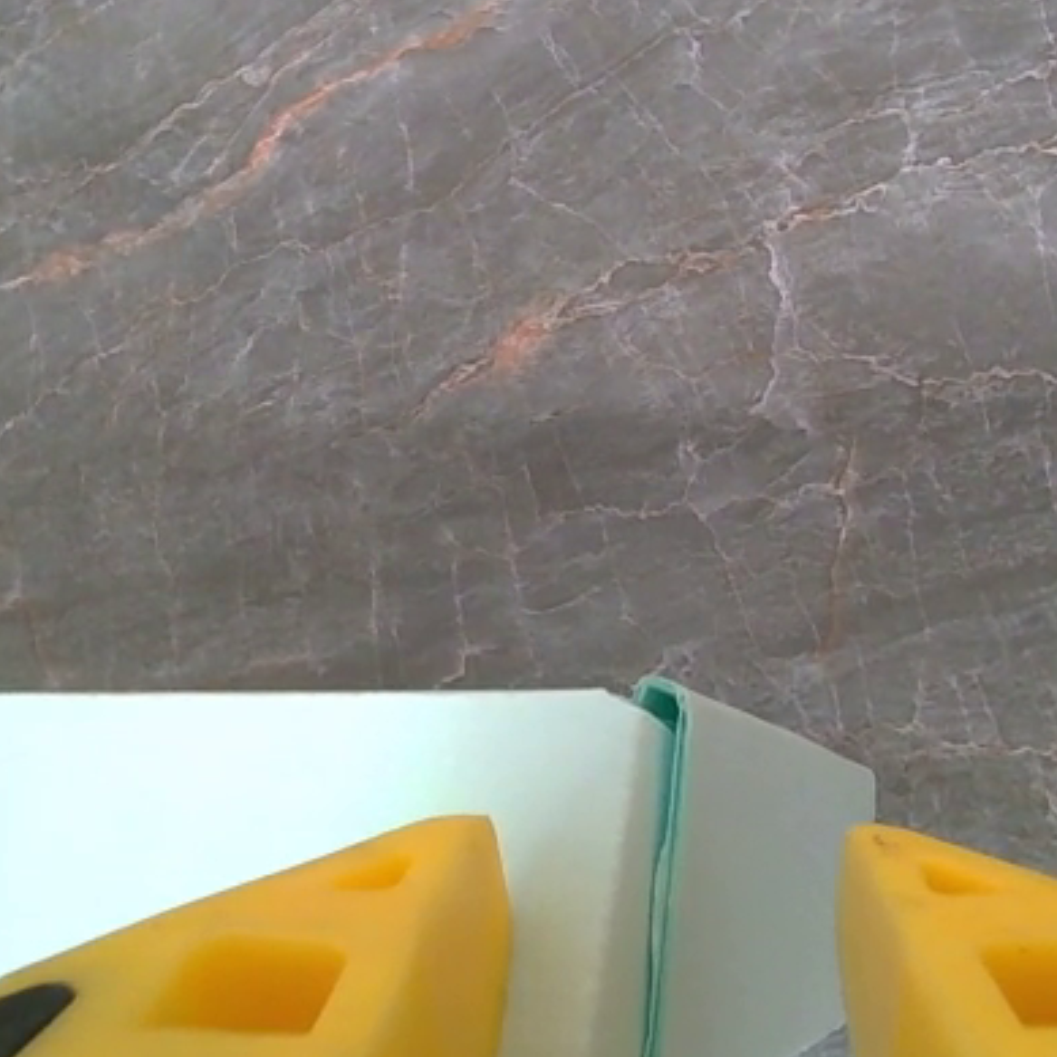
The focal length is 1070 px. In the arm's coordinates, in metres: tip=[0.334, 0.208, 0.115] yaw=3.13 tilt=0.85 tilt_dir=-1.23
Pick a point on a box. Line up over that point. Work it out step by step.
Box: at (199, 811)
Where the gripper would land: (702, 872)
Gap right in the picture ≈ -0.057 m
Gap up in the picture ≈ 0.006 m
Picture right, in the arm's axes = (cos(yaw), sin(yaw)) = (cos(3.13), sin(3.13)) = (-1.000, 0.012)
Picture up, in the arm's axes = (-sin(yaw), cos(yaw)) = (-0.012, -1.000)
Move = gap right * picture right + gap up * picture up = -0.057 * (-1.000, 0.012) + 0.006 * (-0.012, -1.000) = (0.057, -0.007) m
New position = tip + move = (0.334, 0.208) + (0.057, -0.007) = (0.391, 0.201) m
Distance to move = sqrt(0.057^2 + (-0.007)^2) = 0.057 m
Lined up already (within 0.02 m)? 0.057 >= 0.02, so no
